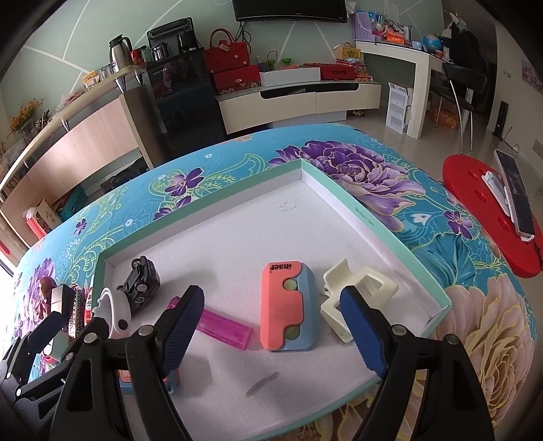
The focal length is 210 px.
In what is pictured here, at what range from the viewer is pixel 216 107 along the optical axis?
3.335 feet

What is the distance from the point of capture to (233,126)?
116.2 centimetres

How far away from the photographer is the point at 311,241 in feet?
0.66

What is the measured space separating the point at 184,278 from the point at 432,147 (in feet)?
5.90

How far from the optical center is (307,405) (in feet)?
0.36

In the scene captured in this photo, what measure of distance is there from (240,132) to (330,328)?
4.600 ft

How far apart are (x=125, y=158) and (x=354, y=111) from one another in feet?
6.23

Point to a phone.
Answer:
(515, 195)

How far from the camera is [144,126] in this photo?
0.84 m

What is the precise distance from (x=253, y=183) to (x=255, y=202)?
23 mm

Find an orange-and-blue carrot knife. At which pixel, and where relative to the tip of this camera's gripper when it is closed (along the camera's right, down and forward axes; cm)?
[288, 305], offset (1.2, 1.5, 1.3)

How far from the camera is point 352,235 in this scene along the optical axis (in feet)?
0.65

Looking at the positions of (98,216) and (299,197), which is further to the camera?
(98,216)

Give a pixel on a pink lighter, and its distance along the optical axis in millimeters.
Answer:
[226,327], 147 millimeters

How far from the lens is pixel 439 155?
1074 millimetres

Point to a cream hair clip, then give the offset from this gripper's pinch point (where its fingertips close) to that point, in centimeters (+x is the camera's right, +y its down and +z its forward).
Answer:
(385,287), offset (8.0, 0.2, -0.2)

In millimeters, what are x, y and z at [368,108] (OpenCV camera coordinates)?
(815, -1044, 1361)

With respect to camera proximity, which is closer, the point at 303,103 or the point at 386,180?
the point at 386,180

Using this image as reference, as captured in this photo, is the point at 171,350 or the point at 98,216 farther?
the point at 98,216

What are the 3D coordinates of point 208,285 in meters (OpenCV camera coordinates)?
(-0.058, 0.049, 0.186)

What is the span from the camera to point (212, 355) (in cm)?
14.2
